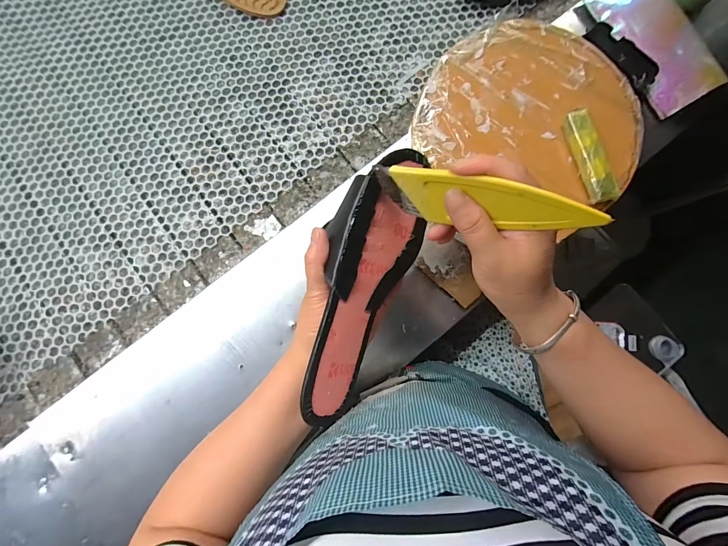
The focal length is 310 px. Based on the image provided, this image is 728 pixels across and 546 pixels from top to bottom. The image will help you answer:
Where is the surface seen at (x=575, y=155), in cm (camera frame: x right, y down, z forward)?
(23.1, -12.8, 33.7)

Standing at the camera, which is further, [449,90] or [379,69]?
[379,69]

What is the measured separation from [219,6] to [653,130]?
0.674 metres

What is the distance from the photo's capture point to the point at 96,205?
0.443 m

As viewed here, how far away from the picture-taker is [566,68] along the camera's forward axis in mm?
351

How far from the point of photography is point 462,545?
154 millimetres

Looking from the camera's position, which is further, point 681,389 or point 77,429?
point 681,389

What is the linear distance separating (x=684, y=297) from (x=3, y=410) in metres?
2.077

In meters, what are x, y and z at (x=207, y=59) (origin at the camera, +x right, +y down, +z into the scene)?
(-0.239, -0.327, 0.472)

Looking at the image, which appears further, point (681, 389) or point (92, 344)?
point (681, 389)

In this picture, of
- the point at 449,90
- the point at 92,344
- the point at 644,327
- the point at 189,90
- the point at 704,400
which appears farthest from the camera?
the point at 704,400

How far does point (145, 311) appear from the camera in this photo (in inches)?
16.62

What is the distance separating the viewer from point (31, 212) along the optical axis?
0.443 metres

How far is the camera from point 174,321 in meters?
0.405

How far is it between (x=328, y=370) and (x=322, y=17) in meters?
0.528

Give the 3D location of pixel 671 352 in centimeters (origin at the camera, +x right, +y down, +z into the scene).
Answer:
(79.9, 20.5, 80.1)

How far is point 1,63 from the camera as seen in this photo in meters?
0.476

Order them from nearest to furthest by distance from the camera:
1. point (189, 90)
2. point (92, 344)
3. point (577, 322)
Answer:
point (577, 322) < point (92, 344) < point (189, 90)

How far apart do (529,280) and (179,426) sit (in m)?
0.426

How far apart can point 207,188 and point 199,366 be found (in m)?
0.246

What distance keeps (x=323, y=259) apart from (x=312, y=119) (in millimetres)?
301

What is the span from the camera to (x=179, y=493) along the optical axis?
0.270 meters

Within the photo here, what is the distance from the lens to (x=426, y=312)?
404 millimetres
